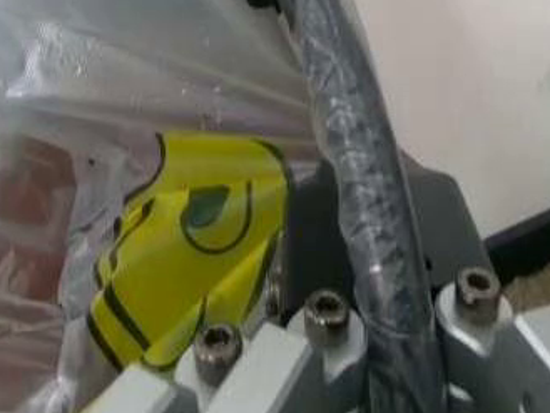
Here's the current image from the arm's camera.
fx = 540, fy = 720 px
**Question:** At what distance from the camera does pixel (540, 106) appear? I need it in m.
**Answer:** The depth is 0.446 m.

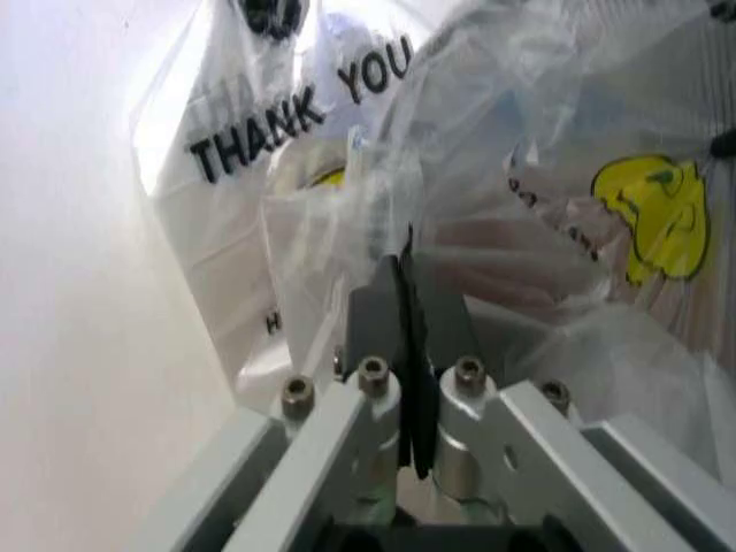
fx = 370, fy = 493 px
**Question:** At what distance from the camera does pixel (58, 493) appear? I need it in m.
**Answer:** The depth is 0.368 m.

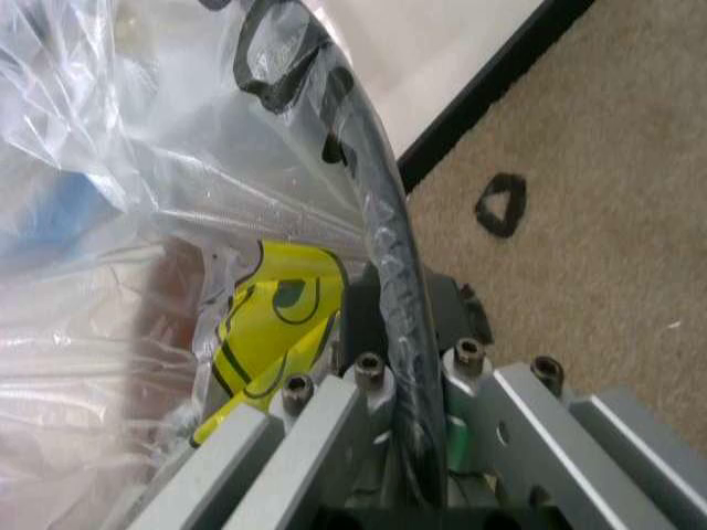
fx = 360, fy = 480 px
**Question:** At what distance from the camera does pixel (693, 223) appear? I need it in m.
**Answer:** The depth is 0.315 m.

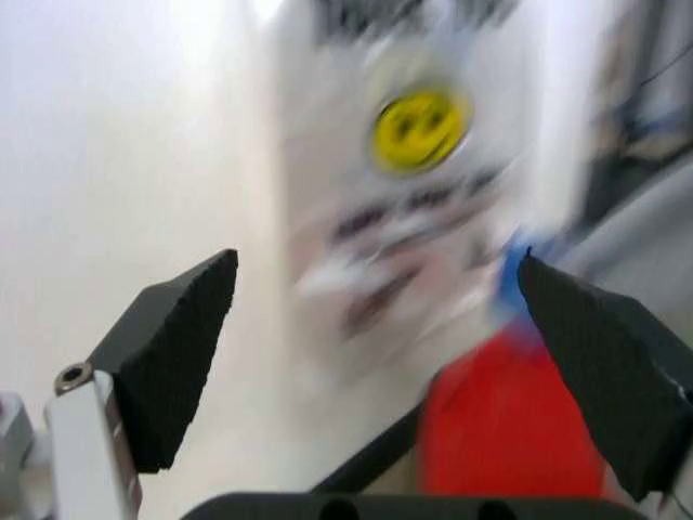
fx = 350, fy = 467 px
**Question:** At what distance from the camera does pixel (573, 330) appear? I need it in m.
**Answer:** The depth is 0.097 m.

